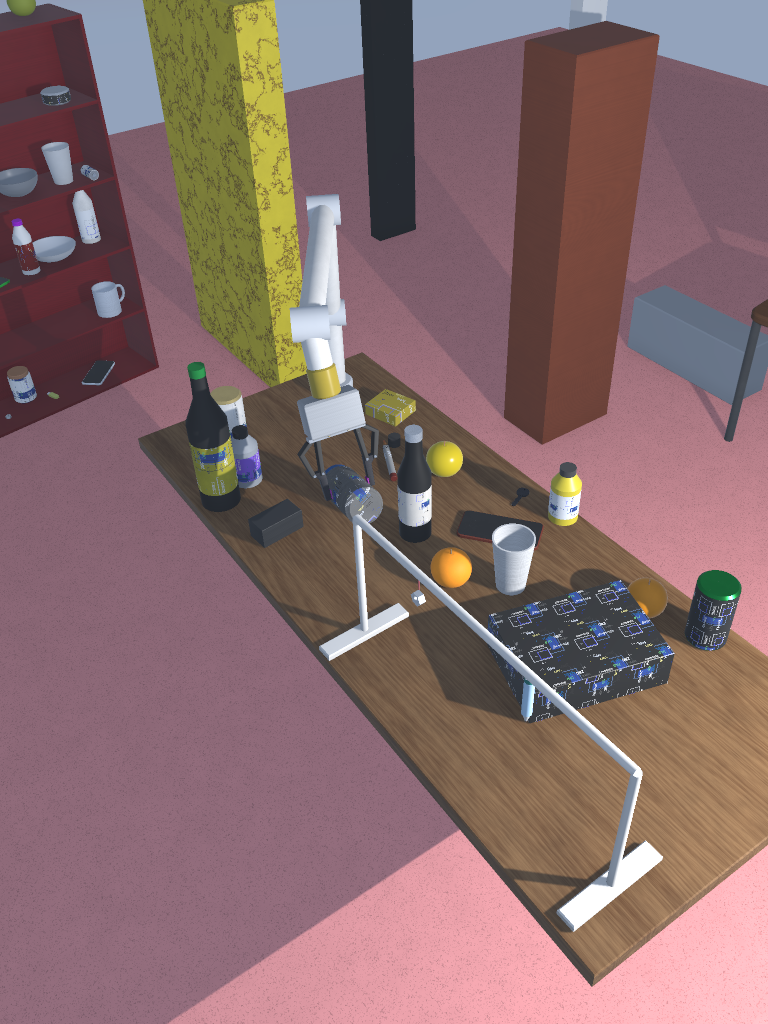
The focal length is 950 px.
Q1. How far into the scene is the marker at x=527, y=699, counting from the camera? Use cm. Format: JSON
A1. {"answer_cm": 120}

Q2. In terms of depth, which comes first from the camera: pixel x=402, y=193 or the cup at x=511, y=562? Format: JSON
A2. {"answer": "cup at x=511, y=562"}

Q3. Find the distance between pixel x=594, y=615 and the camera. Use cm. Format: JSON
A3. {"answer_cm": 149}

Q4. Distance between the marker at x=527, y=699 and the block at x=275, y=523 please
Use cm. Format: JSON
A4. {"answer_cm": 68}

Q5. Depth check: is pixel x=360, y=379 in front of the block at x=275, y=523 from the camera's point of view? Format: JSON
A5. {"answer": false}

Q6. Find the depth of pixel x=232, y=22. Use cm. Format: JSON
A6. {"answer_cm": 258}

